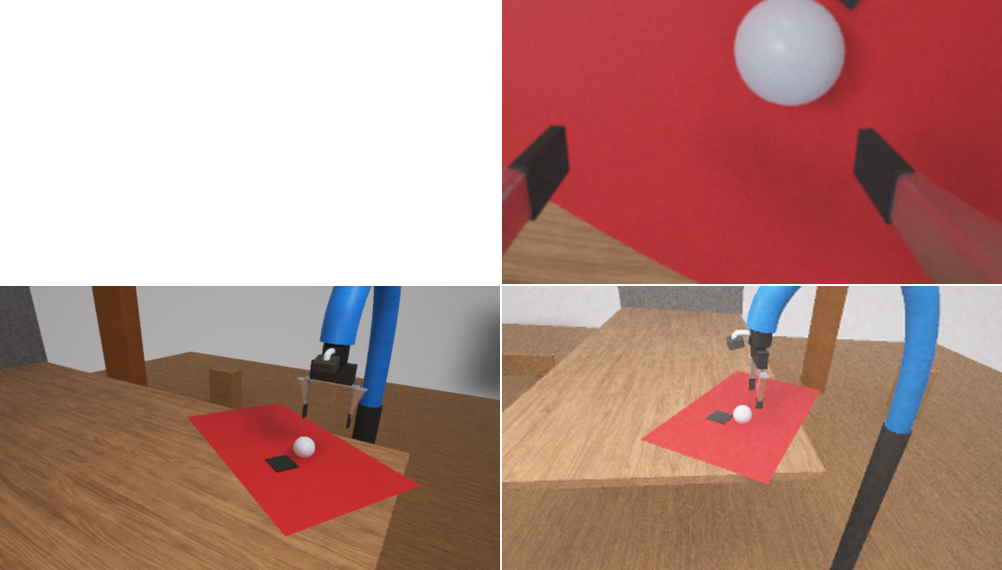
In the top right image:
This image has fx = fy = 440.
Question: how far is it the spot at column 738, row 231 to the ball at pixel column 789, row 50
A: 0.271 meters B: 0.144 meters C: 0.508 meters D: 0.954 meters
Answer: B

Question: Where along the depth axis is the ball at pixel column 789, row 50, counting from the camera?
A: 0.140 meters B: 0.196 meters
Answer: B

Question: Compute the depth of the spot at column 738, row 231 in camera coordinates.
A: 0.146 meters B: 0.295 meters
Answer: B

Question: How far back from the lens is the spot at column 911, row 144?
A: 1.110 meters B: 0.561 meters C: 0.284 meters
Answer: C

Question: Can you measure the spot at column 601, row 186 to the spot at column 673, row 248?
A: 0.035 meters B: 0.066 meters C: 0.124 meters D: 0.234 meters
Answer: B

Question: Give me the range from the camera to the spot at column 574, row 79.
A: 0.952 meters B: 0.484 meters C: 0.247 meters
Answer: C

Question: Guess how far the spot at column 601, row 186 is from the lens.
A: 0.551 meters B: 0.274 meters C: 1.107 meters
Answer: B

